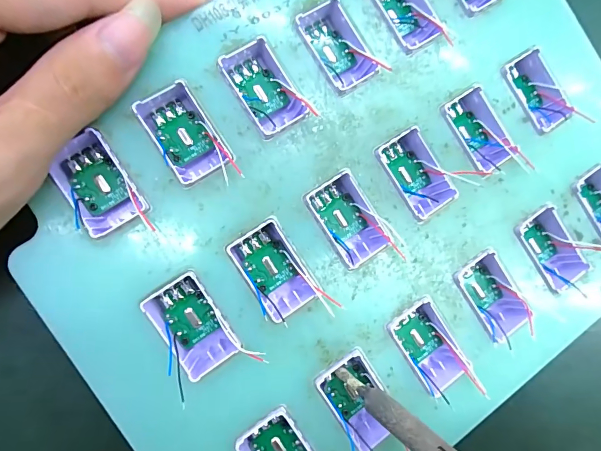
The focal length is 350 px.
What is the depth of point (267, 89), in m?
0.123
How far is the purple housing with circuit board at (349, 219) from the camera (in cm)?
13.0
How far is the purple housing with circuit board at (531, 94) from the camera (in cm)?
14.8
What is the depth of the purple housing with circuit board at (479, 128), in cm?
14.2
